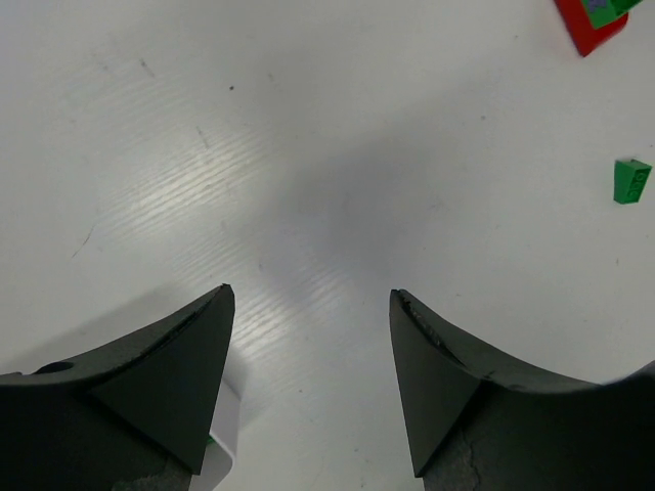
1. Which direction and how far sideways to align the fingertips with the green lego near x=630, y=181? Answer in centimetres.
24.9 right
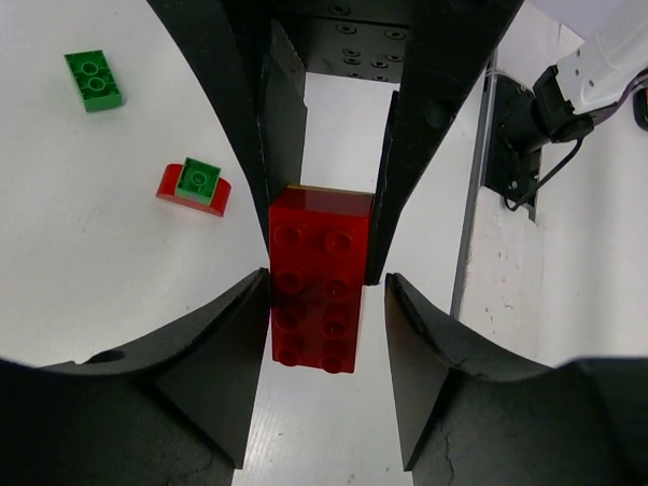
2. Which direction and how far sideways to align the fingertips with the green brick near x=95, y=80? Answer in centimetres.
21.9 left
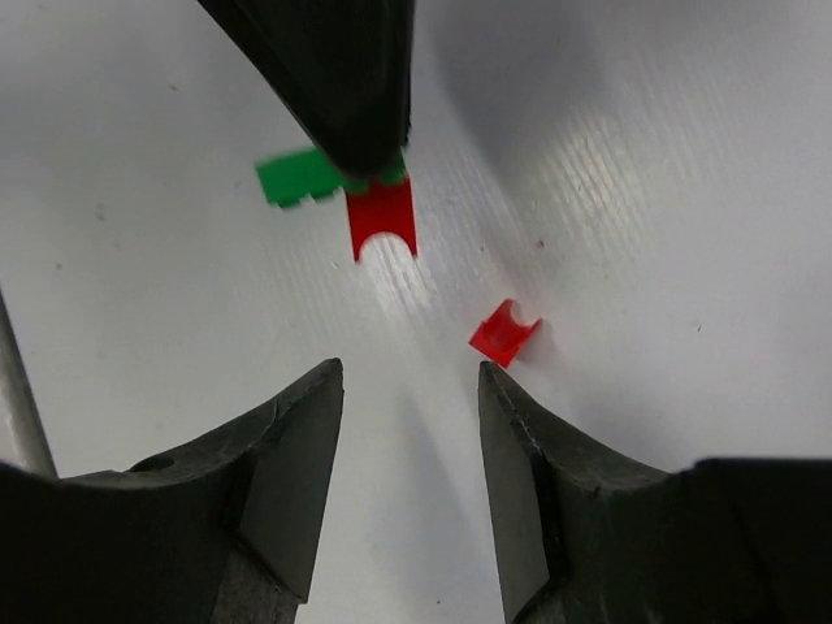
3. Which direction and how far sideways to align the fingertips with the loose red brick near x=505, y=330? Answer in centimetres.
3.5 right
